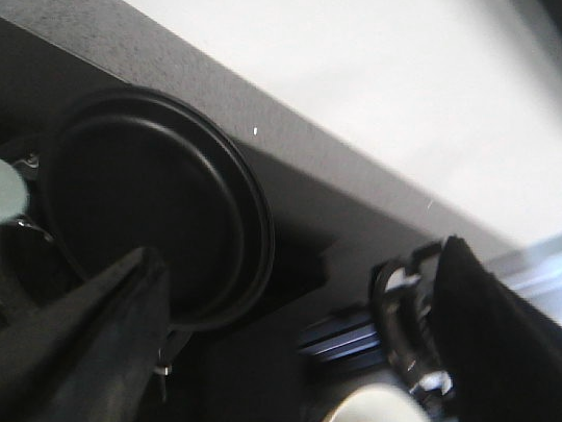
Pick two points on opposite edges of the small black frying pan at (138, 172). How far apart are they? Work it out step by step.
Physical size ≈ 16.2 cm
Opposite edges: (43, 140), (270, 267)
Size in the image = √((270 - 43)² + (267 - 140)²) = 260 px
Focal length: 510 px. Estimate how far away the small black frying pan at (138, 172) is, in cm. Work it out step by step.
Depth = focal length · physical size / size in the image = 510 · 16.2 / 260 = 31.8 cm
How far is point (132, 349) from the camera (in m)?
0.088
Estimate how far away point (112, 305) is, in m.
0.083
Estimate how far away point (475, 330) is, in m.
0.092
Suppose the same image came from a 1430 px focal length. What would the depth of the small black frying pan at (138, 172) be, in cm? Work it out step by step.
Depth = focal length · physical size / size in the image = 1430 · 16.2 / 260 = 89.1 cm
